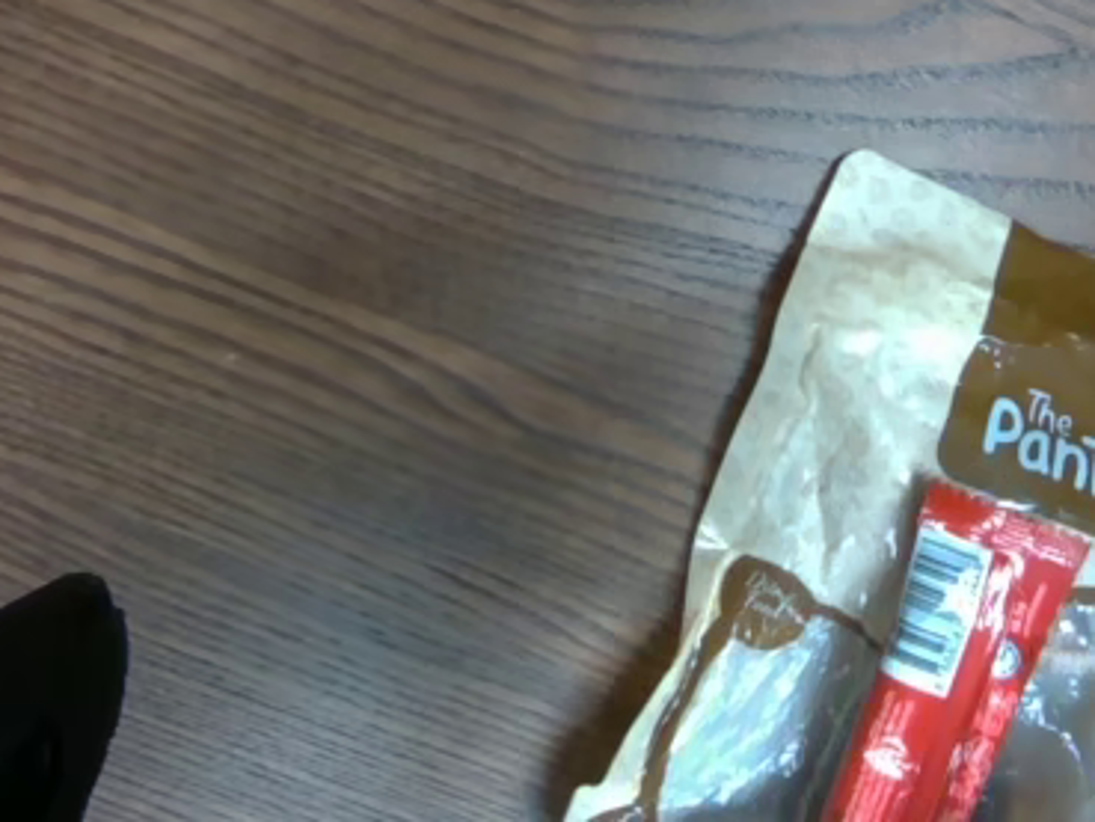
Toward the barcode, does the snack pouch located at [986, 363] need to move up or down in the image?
down
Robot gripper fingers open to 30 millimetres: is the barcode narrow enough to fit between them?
Yep
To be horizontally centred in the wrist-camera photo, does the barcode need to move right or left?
left
